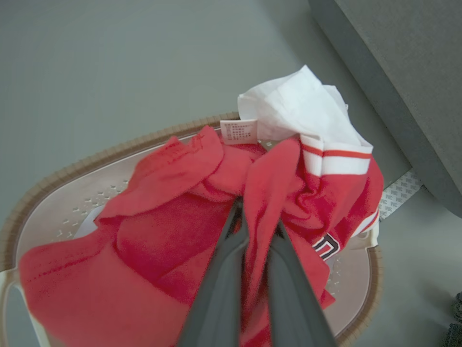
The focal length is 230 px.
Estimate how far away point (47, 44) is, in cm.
34.2
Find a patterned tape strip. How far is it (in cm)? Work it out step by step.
Pixel: (400, 193)
Endpoints: (389, 185), (404, 203)
Span in the image = sqrt((404 - 389)^2 + (203 - 185)^2) = 23 px
Actual span ≈ 4.3 cm
Distance from the camera = focal length * actual span / span in the image = 230 * 4.3 / 23 = 43.0 cm
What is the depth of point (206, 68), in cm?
39.2
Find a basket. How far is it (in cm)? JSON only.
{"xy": [85, 166], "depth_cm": 19.1}
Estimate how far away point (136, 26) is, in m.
0.379
